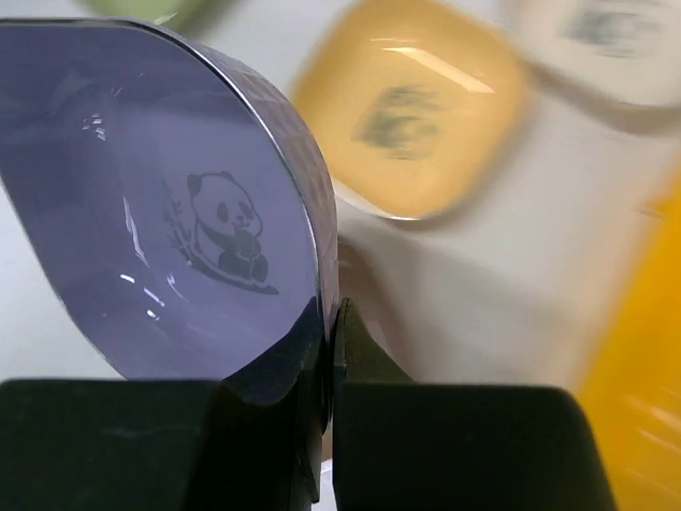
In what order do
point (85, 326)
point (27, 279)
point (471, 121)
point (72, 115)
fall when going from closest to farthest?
point (72, 115)
point (85, 326)
point (471, 121)
point (27, 279)

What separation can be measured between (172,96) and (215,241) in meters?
0.053

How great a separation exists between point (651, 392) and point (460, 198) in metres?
0.169

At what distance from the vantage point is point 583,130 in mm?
278

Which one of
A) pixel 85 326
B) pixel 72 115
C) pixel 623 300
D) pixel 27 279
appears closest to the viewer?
pixel 72 115

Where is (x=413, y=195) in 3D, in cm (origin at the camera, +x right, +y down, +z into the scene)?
(5.1, -4.2, 29.8)

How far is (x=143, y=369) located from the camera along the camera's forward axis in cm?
16.9

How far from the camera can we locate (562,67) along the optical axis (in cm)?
28.5

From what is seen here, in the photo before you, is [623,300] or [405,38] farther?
[405,38]

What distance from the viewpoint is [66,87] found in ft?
0.454

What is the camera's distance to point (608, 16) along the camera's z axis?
0.282 m

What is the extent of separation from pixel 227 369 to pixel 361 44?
26.3cm

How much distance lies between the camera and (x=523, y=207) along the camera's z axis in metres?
0.281

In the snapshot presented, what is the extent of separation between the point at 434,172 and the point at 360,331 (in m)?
0.213

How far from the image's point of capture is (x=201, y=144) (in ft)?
0.471

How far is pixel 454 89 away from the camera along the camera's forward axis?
300mm

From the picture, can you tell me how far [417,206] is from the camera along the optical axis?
29.7 centimetres

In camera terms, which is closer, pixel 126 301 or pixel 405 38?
pixel 126 301

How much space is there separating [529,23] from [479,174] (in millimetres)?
116

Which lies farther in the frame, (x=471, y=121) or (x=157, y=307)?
(x=471, y=121)

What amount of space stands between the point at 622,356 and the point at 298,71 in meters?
0.304

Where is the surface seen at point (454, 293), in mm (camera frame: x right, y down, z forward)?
(78, 26, 284)

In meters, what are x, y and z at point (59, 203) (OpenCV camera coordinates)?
(-0.106, -0.020, 0.160)
